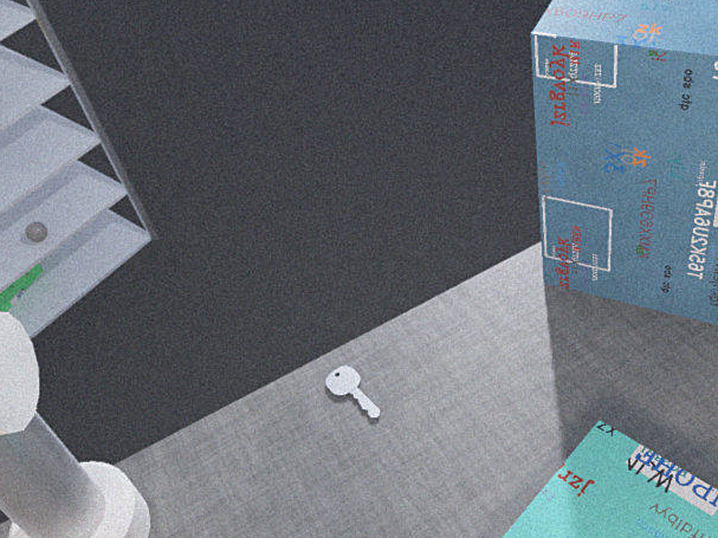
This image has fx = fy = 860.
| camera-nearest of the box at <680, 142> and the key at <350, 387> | The box. |
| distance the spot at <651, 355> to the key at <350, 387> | 21.2 centimeters. |
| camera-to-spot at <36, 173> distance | 172.9 centimeters. |
